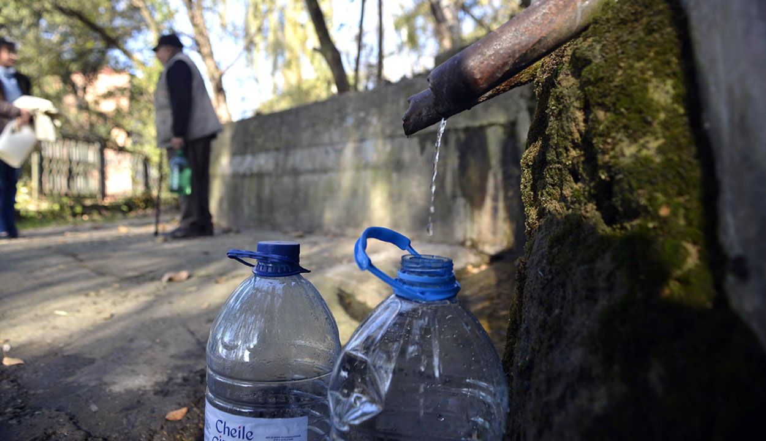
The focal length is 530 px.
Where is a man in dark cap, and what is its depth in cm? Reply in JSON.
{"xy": [185, 130], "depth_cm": 423.9}
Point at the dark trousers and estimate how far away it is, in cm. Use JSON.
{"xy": [198, 187], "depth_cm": 430.1}
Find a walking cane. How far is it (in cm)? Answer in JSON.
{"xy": [158, 198], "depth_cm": 484.3}
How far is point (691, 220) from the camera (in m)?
1.150
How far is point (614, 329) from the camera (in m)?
1.171
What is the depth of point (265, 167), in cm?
490.5
